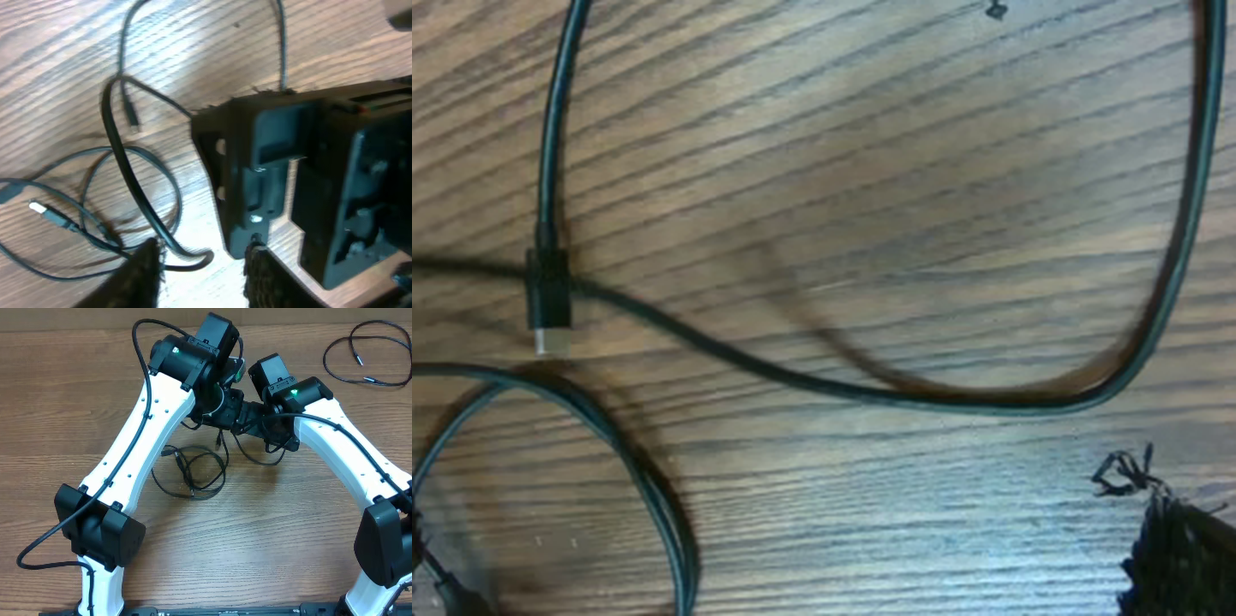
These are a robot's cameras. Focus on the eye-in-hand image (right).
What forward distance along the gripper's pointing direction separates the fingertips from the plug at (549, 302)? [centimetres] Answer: 11.6 cm
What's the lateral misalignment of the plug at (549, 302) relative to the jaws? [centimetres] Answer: 6.8 cm to the left
